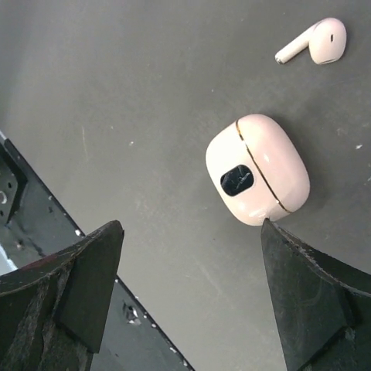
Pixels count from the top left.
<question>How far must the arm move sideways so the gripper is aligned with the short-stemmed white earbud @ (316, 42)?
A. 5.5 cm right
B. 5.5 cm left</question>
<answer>A.</answer>
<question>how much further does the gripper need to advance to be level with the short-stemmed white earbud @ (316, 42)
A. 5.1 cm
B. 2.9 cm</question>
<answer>A.</answer>
